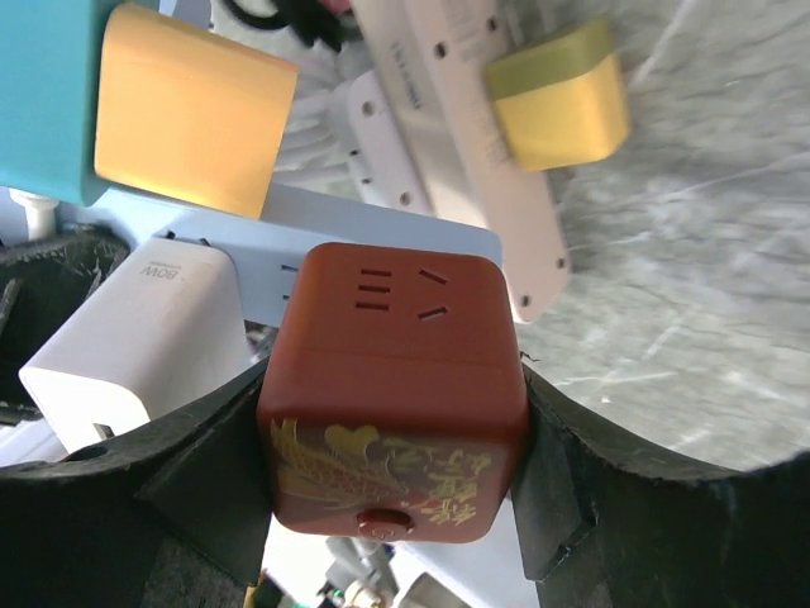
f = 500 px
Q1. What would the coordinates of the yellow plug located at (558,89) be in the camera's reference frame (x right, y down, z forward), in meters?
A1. (0.049, -0.073, 0.170)

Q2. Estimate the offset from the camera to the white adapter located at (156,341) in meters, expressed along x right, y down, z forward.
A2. (-0.067, 0.010, 0.127)

